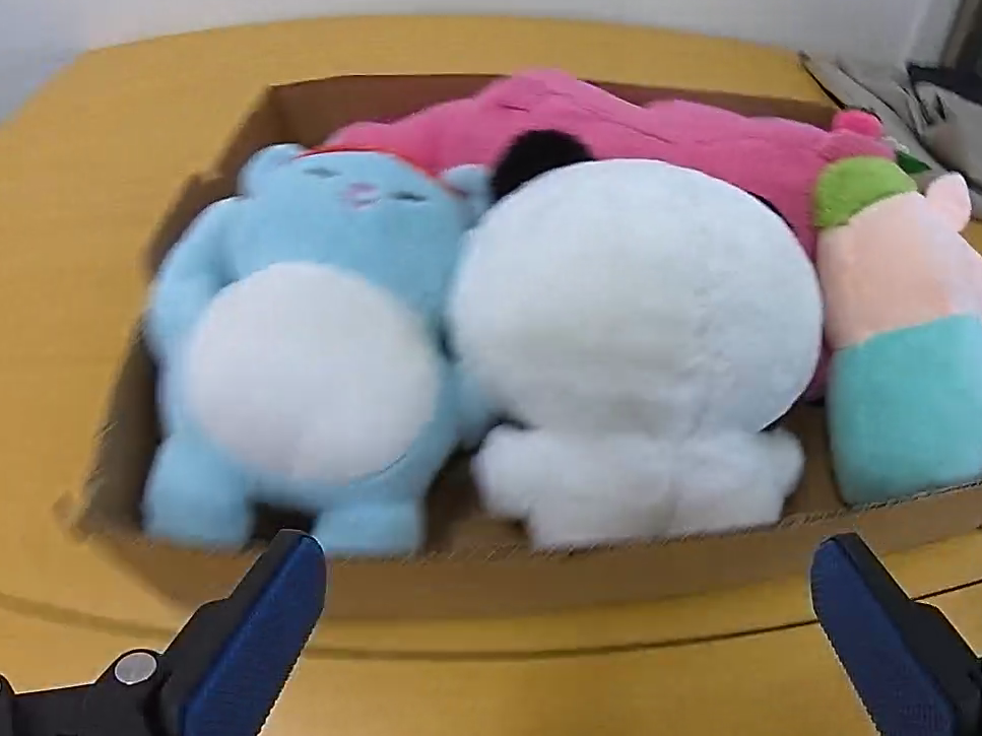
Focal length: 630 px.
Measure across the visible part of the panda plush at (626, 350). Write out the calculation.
True span ≈ 14.6 cm
Edge pixels: (448, 325), (811, 378)
Apparent span = √((811 − 448)² + (378 − 325)²) = 367 px
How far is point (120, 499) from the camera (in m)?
0.189
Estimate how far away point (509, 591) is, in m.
0.215
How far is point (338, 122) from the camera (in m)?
0.398
